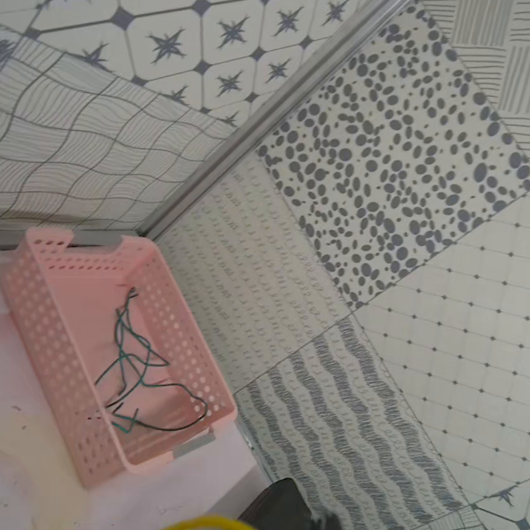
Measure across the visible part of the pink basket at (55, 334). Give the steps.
Physical span ≈ 21.7 cm
Opposite edges: (36, 372), (188, 307)
Apparent span = √((188 - 36)² + (372 - 307)²) = 165 px
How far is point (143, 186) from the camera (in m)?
0.703
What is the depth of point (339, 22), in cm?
63.7
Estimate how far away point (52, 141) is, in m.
0.493
